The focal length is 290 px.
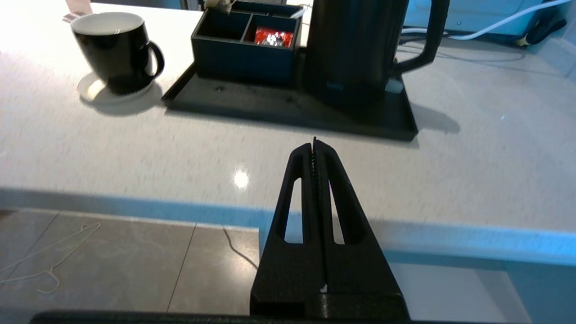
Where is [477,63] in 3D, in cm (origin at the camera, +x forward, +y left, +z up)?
(55.5, -36.2, 19.3)

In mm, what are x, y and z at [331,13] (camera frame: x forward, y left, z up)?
(365, -53, 189)

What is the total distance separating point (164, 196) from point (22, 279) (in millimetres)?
1157

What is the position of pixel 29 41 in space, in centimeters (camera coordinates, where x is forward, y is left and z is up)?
(45.8, 41.3, 19.4)

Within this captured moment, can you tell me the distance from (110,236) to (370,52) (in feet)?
3.849

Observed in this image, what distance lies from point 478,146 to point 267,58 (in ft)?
1.034

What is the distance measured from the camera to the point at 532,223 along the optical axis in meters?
0.299

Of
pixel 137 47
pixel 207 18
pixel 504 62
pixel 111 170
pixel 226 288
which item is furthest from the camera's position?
pixel 226 288

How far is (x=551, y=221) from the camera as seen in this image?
0.993ft

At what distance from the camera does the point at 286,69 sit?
1.441ft

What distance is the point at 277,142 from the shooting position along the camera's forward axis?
341 mm

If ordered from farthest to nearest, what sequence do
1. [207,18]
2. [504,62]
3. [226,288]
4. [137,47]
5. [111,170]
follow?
[226,288] > [504,62] > [207,18] > [137,47] > [111,170]

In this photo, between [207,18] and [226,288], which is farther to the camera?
[226,288]

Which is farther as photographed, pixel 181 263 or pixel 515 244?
pixel 181 263

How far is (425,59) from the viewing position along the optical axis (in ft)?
1.289

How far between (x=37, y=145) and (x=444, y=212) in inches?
17.03

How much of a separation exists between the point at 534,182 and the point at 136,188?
0.442 metres

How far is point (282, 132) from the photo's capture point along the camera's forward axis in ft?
1.164

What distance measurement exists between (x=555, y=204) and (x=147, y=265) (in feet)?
3.753

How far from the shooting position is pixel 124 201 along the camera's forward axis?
0.908ft

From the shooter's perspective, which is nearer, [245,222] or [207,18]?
[245,222]

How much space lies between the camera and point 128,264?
3.452 feet

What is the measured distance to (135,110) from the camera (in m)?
0.357
